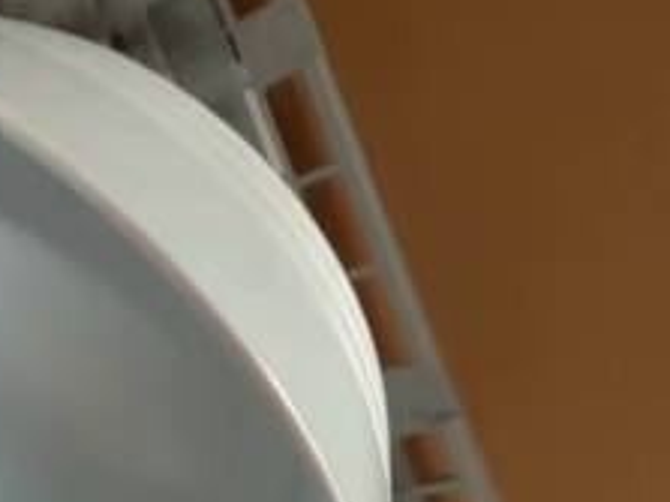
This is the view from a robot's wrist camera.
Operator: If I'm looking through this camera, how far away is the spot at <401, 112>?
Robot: 58.4 cm
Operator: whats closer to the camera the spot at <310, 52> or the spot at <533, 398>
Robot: the spot at <310, 52>
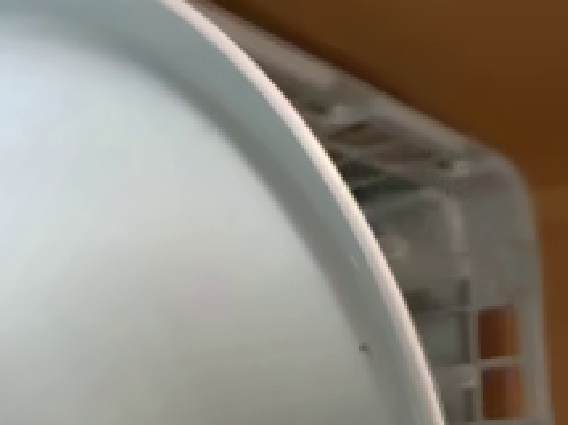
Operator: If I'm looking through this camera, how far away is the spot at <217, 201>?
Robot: 13.6 cm
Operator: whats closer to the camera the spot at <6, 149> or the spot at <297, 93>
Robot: the spot at <6, 149>
